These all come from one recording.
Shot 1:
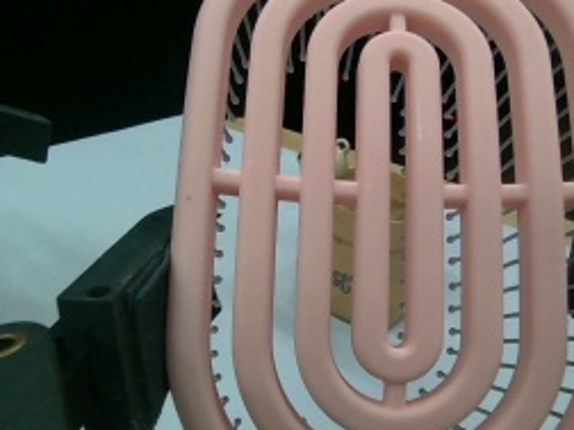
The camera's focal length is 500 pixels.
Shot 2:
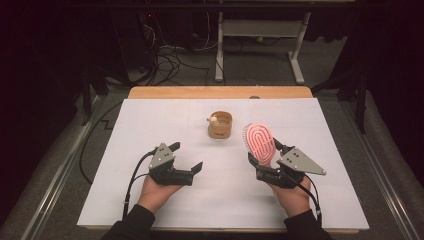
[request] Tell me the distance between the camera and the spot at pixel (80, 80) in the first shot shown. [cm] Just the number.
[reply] 125.8
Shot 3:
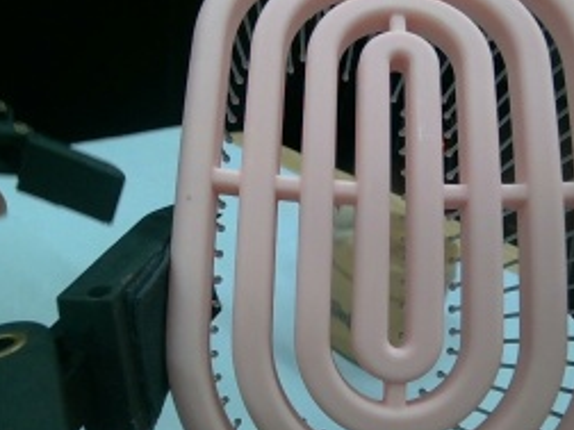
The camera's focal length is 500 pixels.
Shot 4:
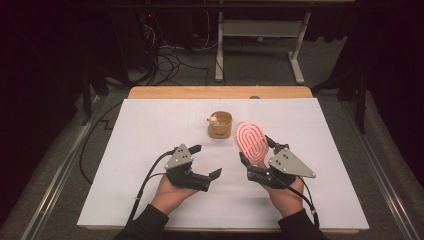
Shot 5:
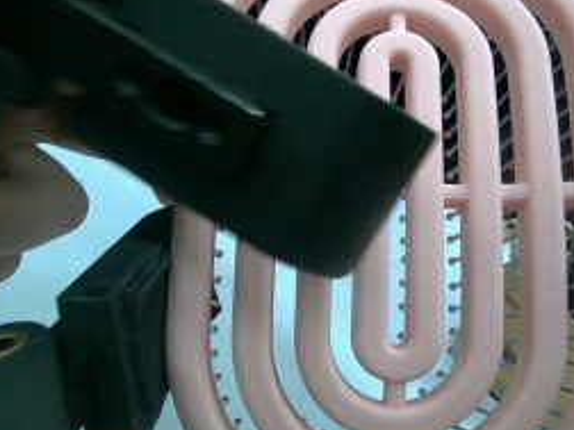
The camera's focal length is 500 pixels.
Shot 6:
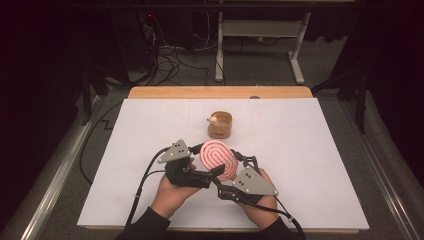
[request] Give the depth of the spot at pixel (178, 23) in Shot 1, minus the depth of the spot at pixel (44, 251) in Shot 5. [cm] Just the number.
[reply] 111.0
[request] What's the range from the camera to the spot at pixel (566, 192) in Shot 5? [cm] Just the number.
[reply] 7.1
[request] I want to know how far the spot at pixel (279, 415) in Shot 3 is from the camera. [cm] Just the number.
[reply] 8.0
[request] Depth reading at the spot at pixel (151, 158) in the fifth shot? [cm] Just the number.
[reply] 6.2
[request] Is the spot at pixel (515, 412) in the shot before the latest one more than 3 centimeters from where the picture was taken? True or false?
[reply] True.
